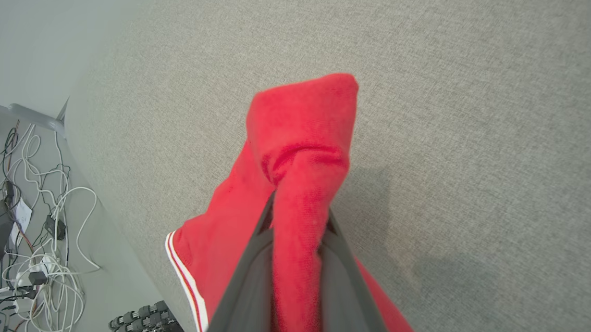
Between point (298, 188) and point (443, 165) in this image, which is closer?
point (298, 188)

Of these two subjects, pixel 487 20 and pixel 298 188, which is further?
pixel 487 20

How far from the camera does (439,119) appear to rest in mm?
173

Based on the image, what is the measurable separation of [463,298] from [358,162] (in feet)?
0.335

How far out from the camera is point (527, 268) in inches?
5.45

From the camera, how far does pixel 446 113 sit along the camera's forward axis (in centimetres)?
17.3

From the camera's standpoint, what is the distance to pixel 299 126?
0.084 metres

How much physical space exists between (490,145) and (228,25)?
10.52 inches

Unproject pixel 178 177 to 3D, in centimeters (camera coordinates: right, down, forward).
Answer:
(-12.2, 1.2, 26.5)

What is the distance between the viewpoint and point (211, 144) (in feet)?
0.823

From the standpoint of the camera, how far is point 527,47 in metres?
0.166

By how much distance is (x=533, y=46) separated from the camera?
0.165 m

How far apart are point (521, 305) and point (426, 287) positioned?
0.047m

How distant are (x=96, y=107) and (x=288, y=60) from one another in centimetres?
33.7

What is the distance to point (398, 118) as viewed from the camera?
183mm

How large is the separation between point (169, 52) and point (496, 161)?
348mm

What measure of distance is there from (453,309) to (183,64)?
1.095 feet

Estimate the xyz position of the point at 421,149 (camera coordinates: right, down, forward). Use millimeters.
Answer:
(83, -11, 173)

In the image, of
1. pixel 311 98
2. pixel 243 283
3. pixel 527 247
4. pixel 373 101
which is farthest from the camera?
pixel 373 101

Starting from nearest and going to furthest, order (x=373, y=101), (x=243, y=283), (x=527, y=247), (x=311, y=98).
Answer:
(x=243, y=283) → (x=311, y=98) → (x=527, y=247) → (x=373, y=101)

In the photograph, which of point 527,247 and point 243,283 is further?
point 527,247

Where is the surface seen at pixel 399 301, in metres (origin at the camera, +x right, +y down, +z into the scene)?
(0.065, 0.084, 0.160)

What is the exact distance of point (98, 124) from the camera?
1.213 feet
